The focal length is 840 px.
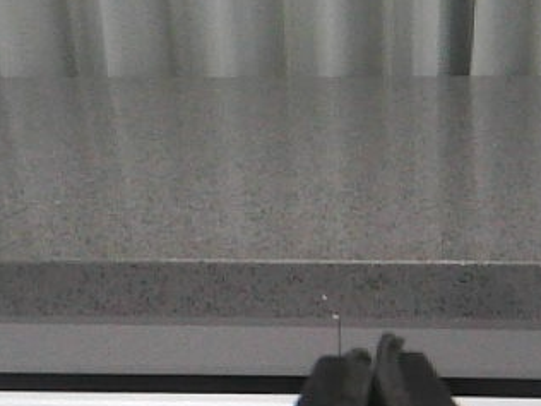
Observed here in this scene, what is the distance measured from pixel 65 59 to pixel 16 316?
72.8 centimetres

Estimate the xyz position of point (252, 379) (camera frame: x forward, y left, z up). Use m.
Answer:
(0.582, 0.012, -0.121)

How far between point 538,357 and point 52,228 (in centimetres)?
35.1

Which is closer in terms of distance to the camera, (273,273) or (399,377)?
(399,377)

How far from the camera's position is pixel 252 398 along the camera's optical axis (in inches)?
22.28

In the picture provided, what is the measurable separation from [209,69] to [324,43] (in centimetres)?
16.5

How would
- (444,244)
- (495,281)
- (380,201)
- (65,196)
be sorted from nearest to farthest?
(495,281) → (444,244) → (380,201) → (65,196)

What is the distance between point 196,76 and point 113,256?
0.66 metres

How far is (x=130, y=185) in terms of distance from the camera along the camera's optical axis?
712mm

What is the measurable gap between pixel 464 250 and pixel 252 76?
2.257ft

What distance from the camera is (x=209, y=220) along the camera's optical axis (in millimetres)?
617

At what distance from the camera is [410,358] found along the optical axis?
11.6 centimetres

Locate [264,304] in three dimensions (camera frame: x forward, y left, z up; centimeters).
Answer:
(54.4, 0.4, -6.5)

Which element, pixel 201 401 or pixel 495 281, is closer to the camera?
pixel 495 281

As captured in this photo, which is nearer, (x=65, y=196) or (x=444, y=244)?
(x=444, y=244)

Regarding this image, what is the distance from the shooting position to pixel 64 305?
0.57m

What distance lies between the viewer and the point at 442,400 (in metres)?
0.10

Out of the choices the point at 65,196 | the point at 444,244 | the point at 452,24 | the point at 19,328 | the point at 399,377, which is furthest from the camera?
the point at 452,24

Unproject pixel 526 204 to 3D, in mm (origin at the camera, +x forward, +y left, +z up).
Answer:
(602, -188, -1)

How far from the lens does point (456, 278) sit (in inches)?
20.21

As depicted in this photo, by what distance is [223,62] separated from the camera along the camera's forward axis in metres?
1.16

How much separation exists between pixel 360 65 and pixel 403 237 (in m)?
0.62

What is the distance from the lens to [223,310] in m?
0.55
